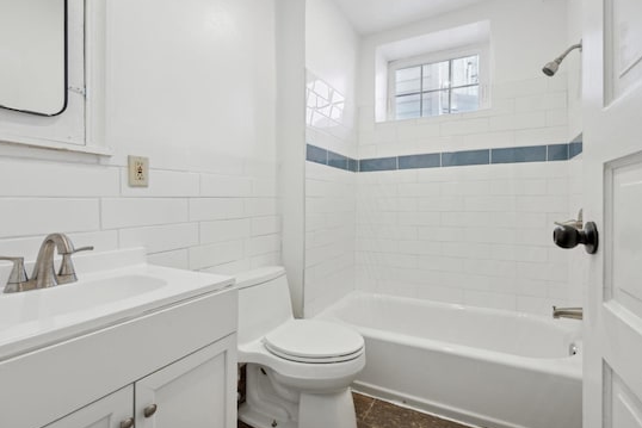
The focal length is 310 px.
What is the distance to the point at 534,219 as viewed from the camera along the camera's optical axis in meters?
1.95

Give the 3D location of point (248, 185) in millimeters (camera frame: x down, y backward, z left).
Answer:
(-160, -1752, 391)

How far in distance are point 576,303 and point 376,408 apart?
4.24 ft

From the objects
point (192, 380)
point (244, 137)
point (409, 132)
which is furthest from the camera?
point (409, 132)

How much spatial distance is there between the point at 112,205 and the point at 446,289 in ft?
6.78

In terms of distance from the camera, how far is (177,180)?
1.37 m

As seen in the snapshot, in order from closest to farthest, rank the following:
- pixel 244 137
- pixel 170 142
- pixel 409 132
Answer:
1. pixel 170 142
2. pixel 244 137
3. pixel 409 132

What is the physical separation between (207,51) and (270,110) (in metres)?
0.49

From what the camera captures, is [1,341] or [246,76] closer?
[1,341]

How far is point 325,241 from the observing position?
213 centimetres

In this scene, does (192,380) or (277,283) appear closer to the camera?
(192,380)

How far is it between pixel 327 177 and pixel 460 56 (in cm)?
149

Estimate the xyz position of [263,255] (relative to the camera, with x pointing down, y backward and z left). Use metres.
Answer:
(0.24, -1.85, 0.33)

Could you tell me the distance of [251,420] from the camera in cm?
157

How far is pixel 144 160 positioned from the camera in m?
1.24

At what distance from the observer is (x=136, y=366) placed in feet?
2.36

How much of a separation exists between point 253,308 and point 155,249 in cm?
52

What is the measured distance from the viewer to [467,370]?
1.50 metres

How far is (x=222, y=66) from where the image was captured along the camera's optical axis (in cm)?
158

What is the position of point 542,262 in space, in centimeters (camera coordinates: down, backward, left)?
(32, -194, -146)

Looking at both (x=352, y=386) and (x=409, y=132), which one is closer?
(x=352, y=386)

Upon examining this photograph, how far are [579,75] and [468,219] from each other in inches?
41.2

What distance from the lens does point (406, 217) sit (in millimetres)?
2370
